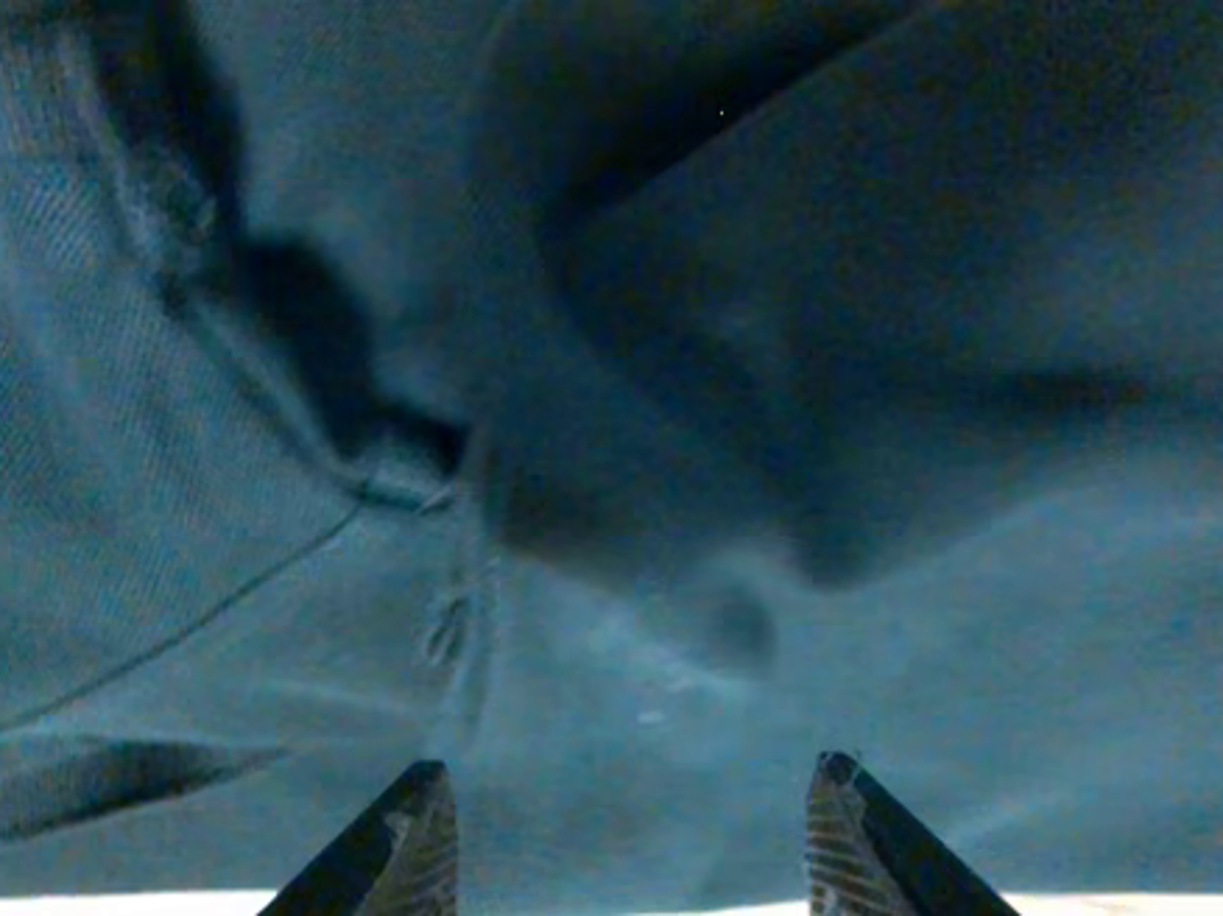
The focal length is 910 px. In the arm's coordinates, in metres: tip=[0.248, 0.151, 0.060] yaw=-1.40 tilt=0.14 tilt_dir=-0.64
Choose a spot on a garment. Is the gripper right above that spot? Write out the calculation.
Garment: pixel (612, 400)
Going straight down, the gripper lands at: (592, 609)
Offset right in the picture ~ 0.004 m
Offset up in the picture ~ 0.034 m
Picture right, in the arm's axes = (cos(yaw), sin(yaw)) = (cos(-1.40), sin(-1.40)) = (0.170, -0.985)
Picture up, in the arm's axes = (-sin(yaw), cos(yaw)) = (0.985, 0.170)
Move = offset right * picture right + offset up * picture up = 0.004 * (0.170, -0.985) + 0.034 * (0.985, 0.170) = (0.034, 0.002) m
Goal = tip + move = (0.248, 0.151) + (0.034, 0.002) = (0.282, 0.153) m
Distance to move = sqrt(0.034**2 + 0.002**2) = 0.034 m
Lined up (within 0.02 m)? 0.034 >= 0.02, so no
